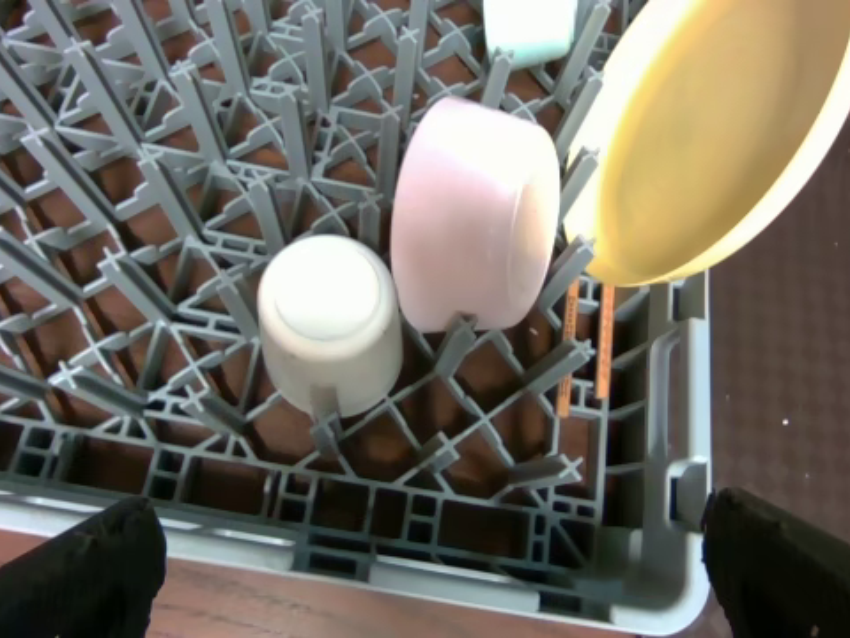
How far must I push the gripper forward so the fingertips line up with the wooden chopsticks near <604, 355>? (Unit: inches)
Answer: about 8.8 in
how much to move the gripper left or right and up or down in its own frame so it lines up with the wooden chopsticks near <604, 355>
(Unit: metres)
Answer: 0.104 m right / 0.095 m down
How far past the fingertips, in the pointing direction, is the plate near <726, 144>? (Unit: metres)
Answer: about 0.217 m
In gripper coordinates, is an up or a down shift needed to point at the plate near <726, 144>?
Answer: up
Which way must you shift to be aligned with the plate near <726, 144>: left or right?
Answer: right
